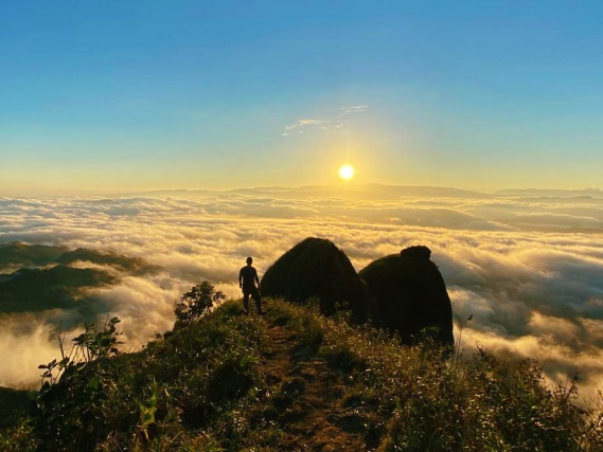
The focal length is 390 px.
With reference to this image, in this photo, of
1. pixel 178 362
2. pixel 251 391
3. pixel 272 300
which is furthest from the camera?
pixel 272 300

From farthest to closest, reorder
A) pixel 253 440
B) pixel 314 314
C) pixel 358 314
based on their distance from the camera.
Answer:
pixel 358 314 → pixel 314 314 → pixel 253 440

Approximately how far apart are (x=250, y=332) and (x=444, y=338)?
78.2 feet

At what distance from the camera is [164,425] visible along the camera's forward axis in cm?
652

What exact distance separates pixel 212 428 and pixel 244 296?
10560 millimetres

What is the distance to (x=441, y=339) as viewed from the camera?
101 ft

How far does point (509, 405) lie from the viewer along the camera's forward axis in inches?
240

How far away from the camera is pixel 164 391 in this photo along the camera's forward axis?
24.9 ft

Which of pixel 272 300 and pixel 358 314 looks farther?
pixel 358 314

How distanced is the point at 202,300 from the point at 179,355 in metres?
4.12

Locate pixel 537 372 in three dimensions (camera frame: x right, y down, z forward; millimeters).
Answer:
(4110, 2611, 7063)

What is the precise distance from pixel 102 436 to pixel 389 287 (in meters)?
29.2

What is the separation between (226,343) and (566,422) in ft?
27.0

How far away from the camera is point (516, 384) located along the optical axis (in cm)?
676

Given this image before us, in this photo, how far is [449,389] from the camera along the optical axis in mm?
6912

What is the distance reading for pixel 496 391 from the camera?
265 inches

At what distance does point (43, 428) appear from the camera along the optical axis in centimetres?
518

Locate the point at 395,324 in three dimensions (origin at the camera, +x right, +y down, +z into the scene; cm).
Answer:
(731, 798, 3098)

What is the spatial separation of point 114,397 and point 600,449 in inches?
281

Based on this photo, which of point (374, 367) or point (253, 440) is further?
point (374, 367)

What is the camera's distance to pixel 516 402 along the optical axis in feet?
19.8

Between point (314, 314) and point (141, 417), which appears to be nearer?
point (141, 417)

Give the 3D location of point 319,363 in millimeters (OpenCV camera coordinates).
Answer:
(447, 3720, 10354)
